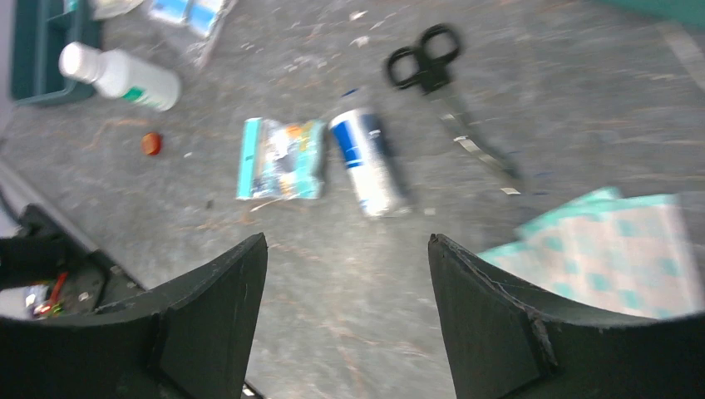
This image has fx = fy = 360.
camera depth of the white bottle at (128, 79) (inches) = 13.6
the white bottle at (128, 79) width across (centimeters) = 4.5
